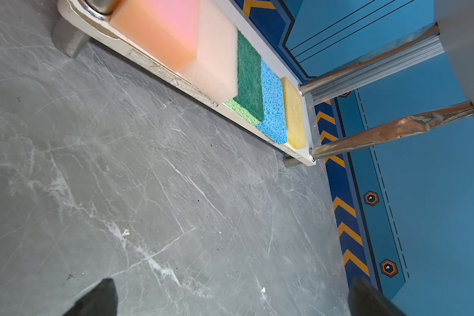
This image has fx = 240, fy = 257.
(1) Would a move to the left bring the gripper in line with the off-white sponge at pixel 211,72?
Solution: yes
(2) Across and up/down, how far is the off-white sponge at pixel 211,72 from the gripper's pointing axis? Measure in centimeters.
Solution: left 2.1 cm / up 4.8 cm
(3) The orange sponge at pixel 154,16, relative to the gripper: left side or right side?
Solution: left
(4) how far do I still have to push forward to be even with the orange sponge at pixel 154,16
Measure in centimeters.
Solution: 16.4 cm
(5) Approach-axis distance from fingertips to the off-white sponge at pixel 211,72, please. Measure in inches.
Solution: 7.9 in
